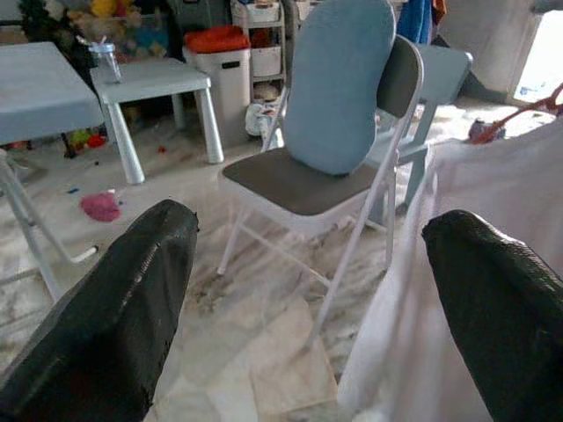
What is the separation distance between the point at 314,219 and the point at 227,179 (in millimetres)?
273

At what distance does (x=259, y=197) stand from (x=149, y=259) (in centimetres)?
79.3

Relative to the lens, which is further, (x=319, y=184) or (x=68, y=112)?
(x=319, y=184)

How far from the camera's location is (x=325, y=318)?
3.487 feet

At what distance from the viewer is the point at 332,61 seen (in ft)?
2.937

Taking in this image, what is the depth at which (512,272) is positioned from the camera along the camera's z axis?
6.9 centimetres

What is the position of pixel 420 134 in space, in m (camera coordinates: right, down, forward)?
(0.544, -0.290, 1.386)

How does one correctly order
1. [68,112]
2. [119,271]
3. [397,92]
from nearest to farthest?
[119,271]
[68,112]
[397,92]

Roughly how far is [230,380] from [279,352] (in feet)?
0.483

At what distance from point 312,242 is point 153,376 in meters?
1.274

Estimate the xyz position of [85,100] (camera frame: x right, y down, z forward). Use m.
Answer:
(-0.280, -0.155, 0.511)

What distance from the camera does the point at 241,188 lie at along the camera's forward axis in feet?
2.960

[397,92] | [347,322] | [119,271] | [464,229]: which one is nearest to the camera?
[119,271]

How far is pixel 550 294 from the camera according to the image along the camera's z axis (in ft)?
0.209

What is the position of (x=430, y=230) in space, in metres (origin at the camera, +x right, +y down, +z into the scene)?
(0.044, 0.007, 0.104)

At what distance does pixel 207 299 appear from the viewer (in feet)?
3.716

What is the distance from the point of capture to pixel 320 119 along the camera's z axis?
3.042 ft

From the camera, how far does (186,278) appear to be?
0.315ft

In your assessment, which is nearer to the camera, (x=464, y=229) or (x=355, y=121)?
(x=464, y=229)

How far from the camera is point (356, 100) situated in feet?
2.826

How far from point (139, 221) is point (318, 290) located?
3.630 feet

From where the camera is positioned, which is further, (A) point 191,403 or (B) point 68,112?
(A) point 191,403

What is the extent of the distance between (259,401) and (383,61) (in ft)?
2.851
